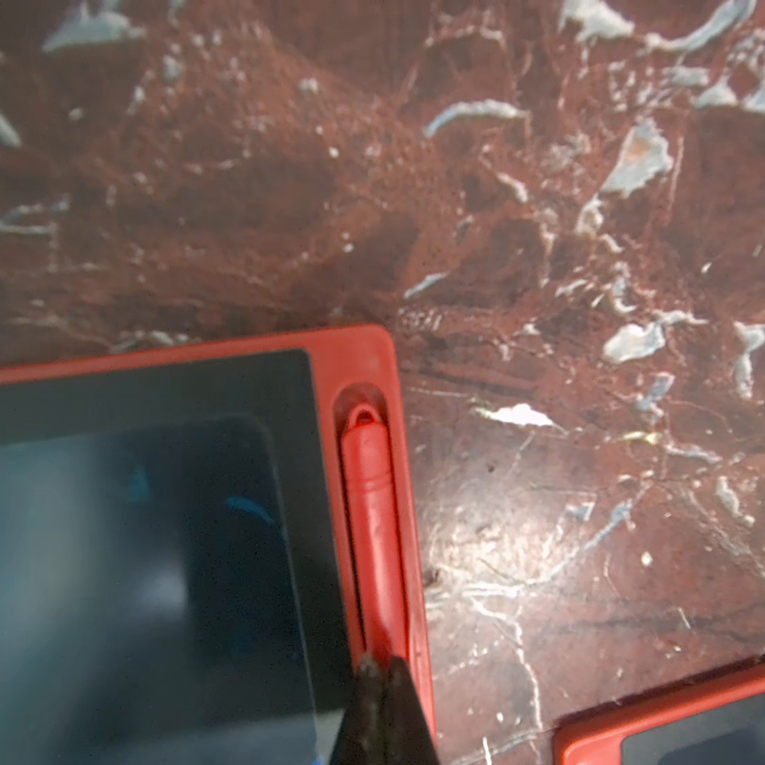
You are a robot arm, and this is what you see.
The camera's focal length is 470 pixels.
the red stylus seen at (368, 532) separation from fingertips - 3.0cm
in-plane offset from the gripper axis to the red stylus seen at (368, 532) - left: 0.2cm, up: 2.9cm
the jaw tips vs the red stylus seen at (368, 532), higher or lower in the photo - lower
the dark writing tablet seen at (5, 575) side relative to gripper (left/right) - left
